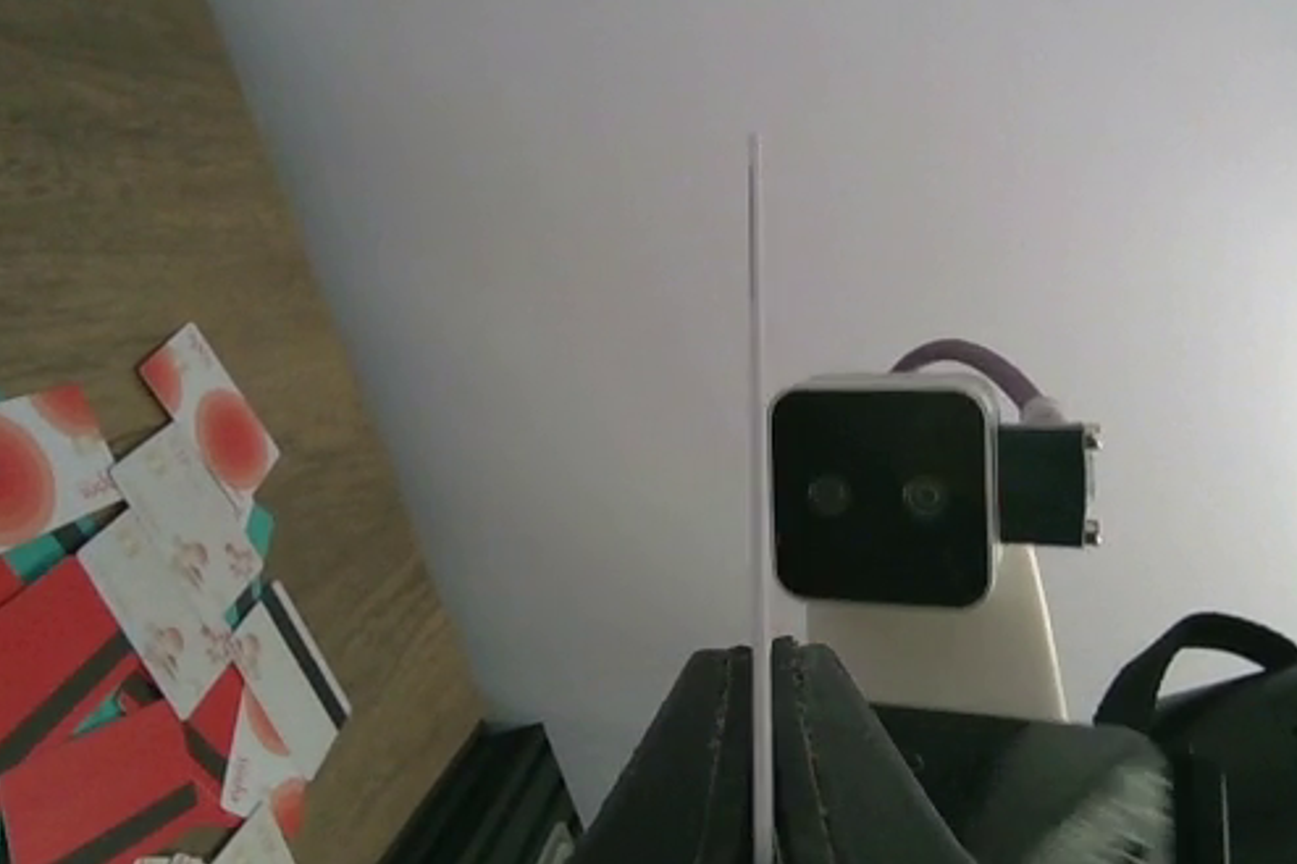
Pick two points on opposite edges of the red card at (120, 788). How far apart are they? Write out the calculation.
Physical span ≈ 7.8 cm
Opposite edges: (10, 857), (184, 749)
Span in the image = √((184 - 10)² + (857 - 749)²) = 205 px
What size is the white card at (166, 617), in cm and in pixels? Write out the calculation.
Physical span ≈ 8.5 cm
Opposite edges: (107, 528), (212, 685)
Span in the image = √((212 - 107)² + (685 - 528)²) = 189 px
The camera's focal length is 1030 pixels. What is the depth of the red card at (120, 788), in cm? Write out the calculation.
Depth = focal length · physical span / span in the image = 1030 · 7.8 / 205 = 39.2 cm
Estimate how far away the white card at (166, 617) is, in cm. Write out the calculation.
Depth = focal length · physical span / span in the image = 1030 · 8.5 / 189 = 46.3 cm
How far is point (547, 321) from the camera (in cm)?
69.3
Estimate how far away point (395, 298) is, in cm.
70.0
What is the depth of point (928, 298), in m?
0.665
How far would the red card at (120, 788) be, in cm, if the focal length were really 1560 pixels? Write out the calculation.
Depth = focal length · physical span / span in the image = 1560 · 7.8 / 205 = 59.4 cm
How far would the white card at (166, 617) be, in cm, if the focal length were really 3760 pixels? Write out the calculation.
Depth = focal length · physical span / span in the image = 3760 · 8.5 / 189 = 169.1 cm
